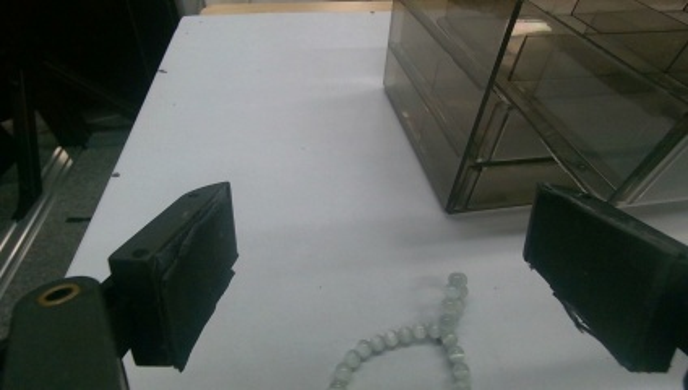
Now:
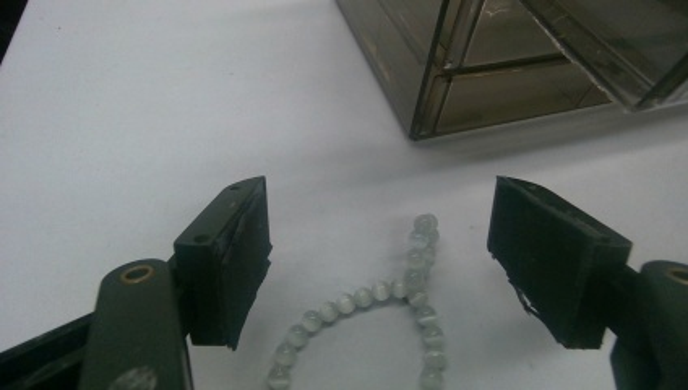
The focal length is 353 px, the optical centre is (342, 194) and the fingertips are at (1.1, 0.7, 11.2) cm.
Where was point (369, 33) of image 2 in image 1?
[415, 124]
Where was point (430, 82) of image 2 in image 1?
[465, 169]
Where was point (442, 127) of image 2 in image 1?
[472, 204]
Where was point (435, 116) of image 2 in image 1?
[467, 195]
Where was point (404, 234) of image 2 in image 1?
[437, 288]
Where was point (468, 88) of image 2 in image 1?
[495, 176]
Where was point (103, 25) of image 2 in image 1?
[206, 103]
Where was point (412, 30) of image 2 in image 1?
[453, 130]
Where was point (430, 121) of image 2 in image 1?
[464, 199]
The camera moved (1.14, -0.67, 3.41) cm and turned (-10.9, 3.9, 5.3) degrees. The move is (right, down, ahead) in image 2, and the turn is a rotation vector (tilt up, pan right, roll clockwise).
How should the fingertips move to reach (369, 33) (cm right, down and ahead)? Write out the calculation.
In image 1: (415, 124)
Lens distortion: small
Corrected for the turn = (415, 124) rotated by (10.9, -3.9, -5.3) degrees = (384, 46)
Parallax in x = 384 − 369 = 15 px
Pixels from centre = 384 − 342 = 42 px
Depth = (focal length × move right − pixels from centre × move ahead) / parallax = (353 × 1.14 − 42 × 3.41) / 15 = (402.42 − 143.22) / 15 = 259.2 / 15 = 17.3 cm
Right of the camera = (x − centre x) × depth / focal length = (369 − 342) × 17.3 / 353 = 1.3 cm
Down from the camera = (y − centre y) × depth / focal length = (33 − 194) × 17.3 / 353 = -7.9 cm
Offset = (right, down, depth) − fingertips = (1.3, -7.9, 17.3) − (1.1, 0.7, 11.2) = (0.2, -8.6, 6.1) cm
Would closing now pinch that exact spot? no
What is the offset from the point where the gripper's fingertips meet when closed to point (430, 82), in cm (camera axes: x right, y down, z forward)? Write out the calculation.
In image 1: (465, 169)
Lens distortion: small
Corrected for the turn = (465, 169) rotated by (10.9, -3.9, -5.3) degrees = (436, 91)
Parallax in y = 91 − 82 = 9 px, too small to triangulate
Depth by eye ≈ 12.2 cm
Right of the camera = (x − centre x) × depth / focal length = (430 − 342) × 12.2 / 353 = 3.0 cm
Down from the camera = (y − centre y) × depth / focal length = (82 − 194) × 12.2 / 353 = -3.9 cm
Offset = (right, down, depth) − fingertips = (3.0, -3.9, 12.2) − (1.1, 0.7, 11.2) = (1.9, -4.6, 1.0) cm
Would closing now pinch that exact spot? no
